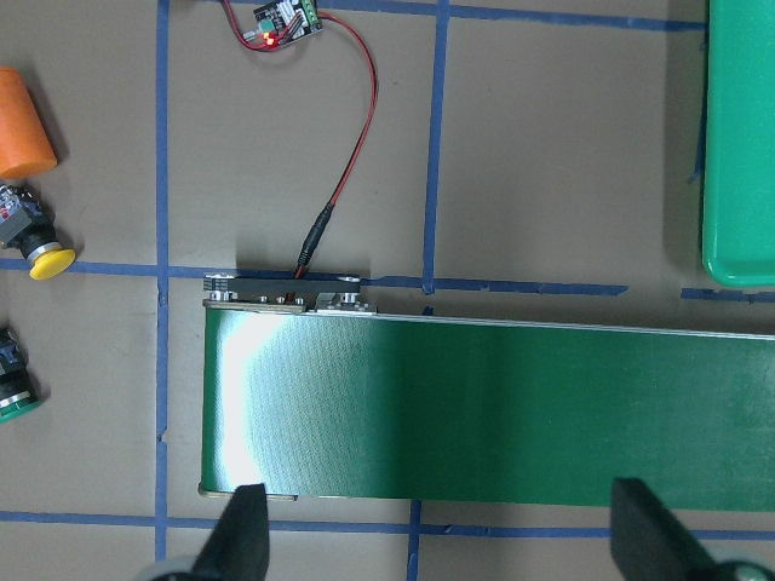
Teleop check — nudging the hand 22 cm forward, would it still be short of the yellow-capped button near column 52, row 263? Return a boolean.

True

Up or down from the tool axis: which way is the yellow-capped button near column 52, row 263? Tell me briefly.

Move the gripper up.

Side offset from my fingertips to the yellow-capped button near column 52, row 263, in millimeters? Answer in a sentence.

To be in line with the yellow-capped button near column 52, row 263, the fingertips should slide 299 mm left.

